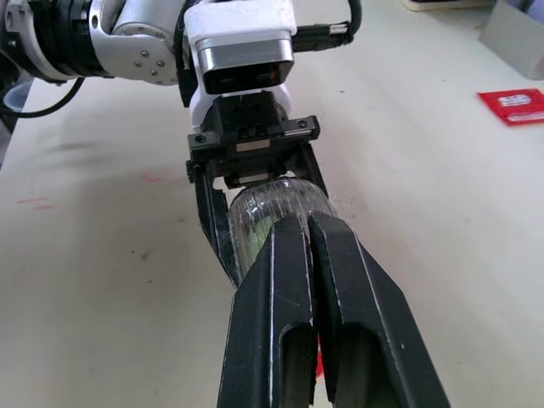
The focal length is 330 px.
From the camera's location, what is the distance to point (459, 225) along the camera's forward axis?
26.0 cm

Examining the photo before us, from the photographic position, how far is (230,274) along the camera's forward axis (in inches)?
5.94

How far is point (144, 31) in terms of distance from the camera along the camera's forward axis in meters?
0.21

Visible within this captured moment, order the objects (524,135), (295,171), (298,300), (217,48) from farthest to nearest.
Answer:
(524,135), (295,171), (217,48), (298,300)

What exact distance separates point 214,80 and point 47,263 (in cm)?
19.0

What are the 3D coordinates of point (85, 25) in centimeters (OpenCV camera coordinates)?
(-12.2, -11.6, 21.2)

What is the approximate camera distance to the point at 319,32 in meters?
0.17

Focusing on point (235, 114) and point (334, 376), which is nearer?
point (334, 376)

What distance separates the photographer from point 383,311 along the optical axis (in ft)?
0.20

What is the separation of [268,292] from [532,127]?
1.350 feet

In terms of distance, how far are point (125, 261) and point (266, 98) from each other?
0.516 ft

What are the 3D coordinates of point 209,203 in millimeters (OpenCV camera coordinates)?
(-32, 0, 167)

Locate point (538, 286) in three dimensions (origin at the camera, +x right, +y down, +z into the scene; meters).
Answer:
(0.186, 0.058, 0.225)

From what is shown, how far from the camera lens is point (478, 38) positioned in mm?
482

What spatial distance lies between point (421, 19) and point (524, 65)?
0.18m

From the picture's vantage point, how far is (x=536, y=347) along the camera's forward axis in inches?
7.83

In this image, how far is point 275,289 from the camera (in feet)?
0.21

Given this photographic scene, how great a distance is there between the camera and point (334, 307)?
0.200 feet

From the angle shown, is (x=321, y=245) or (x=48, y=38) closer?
(x=321, y=245)

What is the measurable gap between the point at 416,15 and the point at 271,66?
1.660ft

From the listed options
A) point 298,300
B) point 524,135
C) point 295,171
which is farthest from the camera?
point 524,135

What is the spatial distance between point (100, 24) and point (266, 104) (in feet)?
0.42

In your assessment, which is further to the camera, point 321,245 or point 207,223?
point 207,223
